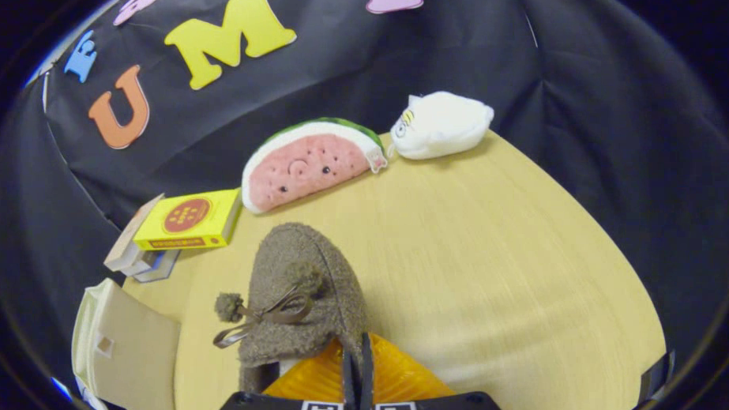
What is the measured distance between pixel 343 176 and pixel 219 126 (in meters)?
0.50

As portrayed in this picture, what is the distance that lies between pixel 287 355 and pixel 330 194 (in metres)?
0.42

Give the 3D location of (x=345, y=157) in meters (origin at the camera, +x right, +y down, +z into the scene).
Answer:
(-0.035, -0.101, 0.462)

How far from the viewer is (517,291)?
0.729ft

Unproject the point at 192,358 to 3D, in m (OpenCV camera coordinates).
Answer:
(-0.262, 0.254, 0.241)

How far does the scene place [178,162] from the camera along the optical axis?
704 mm

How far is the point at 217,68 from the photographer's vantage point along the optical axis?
0.55m

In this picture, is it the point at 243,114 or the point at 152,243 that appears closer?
the point at 152,243

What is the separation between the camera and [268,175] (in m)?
0.46

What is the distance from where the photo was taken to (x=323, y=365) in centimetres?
9.6

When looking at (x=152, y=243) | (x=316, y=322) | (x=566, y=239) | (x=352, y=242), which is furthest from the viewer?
(x=152, y=243)

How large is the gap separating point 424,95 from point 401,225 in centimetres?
53.3

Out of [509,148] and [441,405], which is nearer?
[441,405]

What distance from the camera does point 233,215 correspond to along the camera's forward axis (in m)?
0.54

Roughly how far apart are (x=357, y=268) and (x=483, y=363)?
8.21 inches

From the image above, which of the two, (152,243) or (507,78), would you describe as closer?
(152,243)

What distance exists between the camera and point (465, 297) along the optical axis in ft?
0.79

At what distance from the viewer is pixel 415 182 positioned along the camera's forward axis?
457mm

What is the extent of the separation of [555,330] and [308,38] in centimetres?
84.2

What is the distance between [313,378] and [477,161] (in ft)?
1.58

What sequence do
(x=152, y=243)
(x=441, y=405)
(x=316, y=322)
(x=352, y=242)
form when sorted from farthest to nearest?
(x=152, y=243), (x=352, y=242), (x=316, y=322), (x=441, y=405)

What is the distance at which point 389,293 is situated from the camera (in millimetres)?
277

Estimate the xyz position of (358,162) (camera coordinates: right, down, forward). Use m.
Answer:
(-0.012, -0.092, 0.472)
